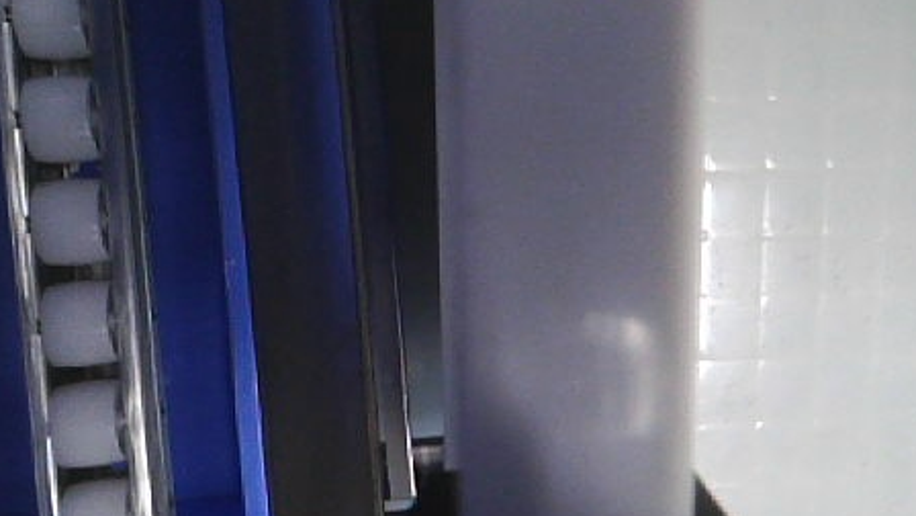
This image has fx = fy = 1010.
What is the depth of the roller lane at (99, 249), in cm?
33.4
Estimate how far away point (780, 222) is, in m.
0.287
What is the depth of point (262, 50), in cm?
33.6
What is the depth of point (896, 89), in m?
0.286
